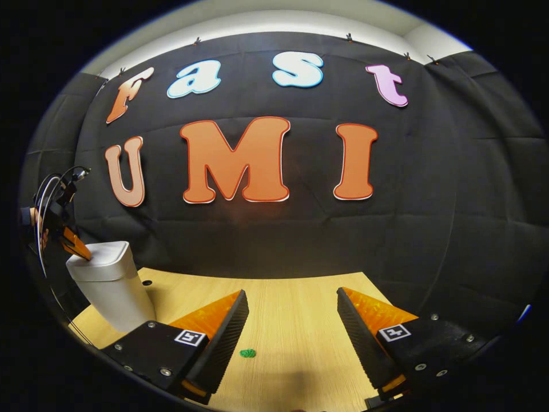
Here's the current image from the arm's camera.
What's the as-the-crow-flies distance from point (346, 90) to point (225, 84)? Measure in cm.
approx 42.7 cm
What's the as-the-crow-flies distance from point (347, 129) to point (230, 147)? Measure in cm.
approx 38.2 cm
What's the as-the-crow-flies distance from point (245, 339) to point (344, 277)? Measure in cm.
approx 48.3 cm
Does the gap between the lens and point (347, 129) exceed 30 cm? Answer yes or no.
Yes
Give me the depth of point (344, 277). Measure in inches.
It's about 26.4 in away.
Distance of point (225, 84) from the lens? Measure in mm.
Point (225, 84) sits about 489 mm away.
